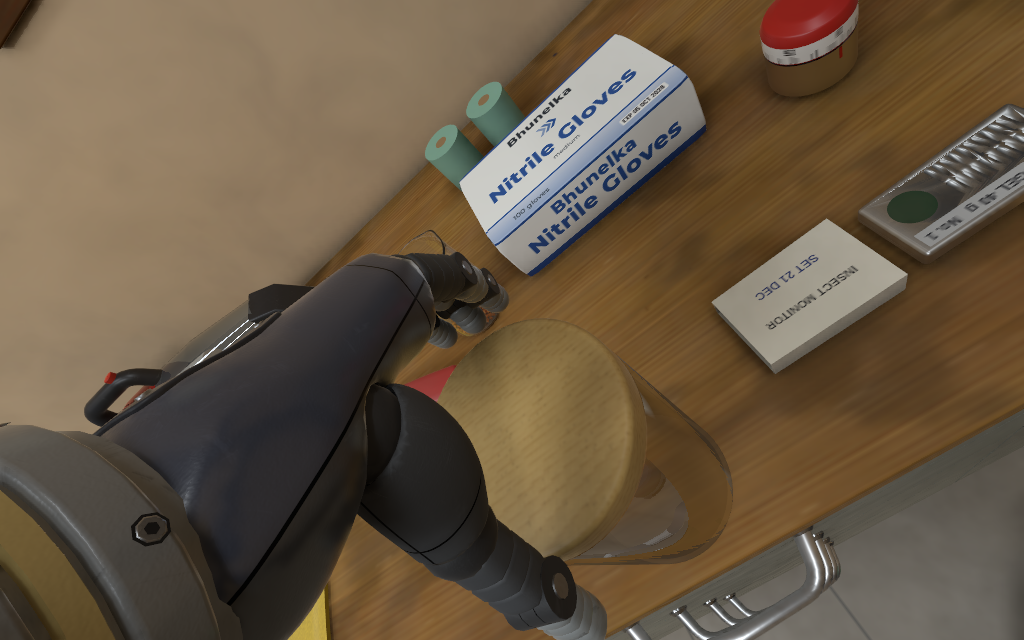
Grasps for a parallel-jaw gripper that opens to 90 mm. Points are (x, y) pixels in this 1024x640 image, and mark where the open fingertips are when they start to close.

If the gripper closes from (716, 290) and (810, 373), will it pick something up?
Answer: Yes

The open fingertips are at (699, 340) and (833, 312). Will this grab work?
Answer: No

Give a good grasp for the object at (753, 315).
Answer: [[759, 262], [852, 344]]

